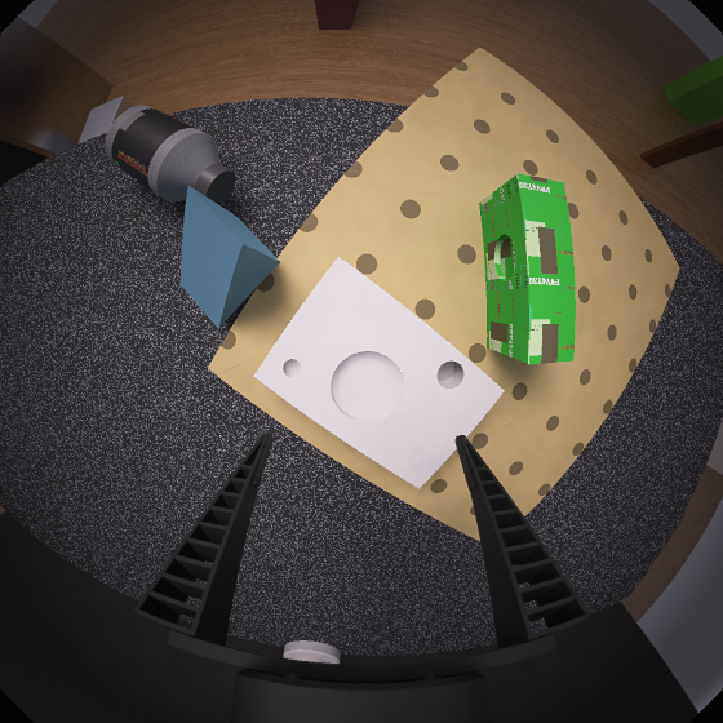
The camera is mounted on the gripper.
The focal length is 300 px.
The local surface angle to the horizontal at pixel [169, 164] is 35 deg.
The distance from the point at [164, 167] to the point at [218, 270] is 0.093 m.
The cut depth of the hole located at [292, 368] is 0.006 m.
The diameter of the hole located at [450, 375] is 0.020 m.
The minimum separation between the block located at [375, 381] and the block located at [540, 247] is 0.020 m.
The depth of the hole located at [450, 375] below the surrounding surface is 0.022 m.
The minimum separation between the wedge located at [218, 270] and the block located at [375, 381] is 0.038 m.
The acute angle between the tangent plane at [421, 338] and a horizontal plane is 0 deg.
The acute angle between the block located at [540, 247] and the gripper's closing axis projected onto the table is 86 deg.
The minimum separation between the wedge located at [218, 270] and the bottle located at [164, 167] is 0.011 m.
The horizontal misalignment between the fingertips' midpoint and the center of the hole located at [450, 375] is 0.063 m.
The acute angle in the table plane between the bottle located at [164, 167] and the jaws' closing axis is 37 deg.
